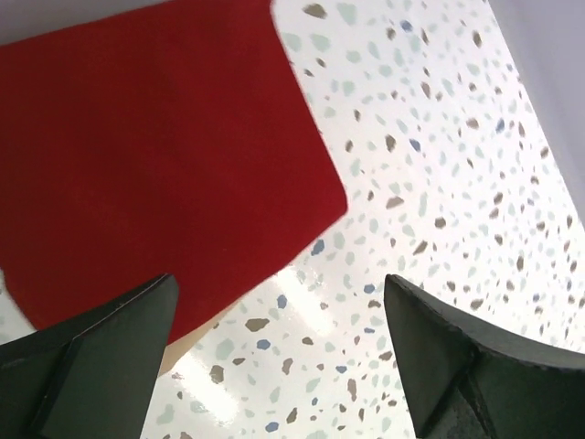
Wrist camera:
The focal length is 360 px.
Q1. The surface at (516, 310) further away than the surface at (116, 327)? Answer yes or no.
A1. yes

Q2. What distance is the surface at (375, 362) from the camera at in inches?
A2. 17.8

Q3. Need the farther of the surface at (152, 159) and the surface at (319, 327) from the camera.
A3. surface at (319, 327)

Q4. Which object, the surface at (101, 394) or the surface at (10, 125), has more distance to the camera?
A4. surface at (10, 125)

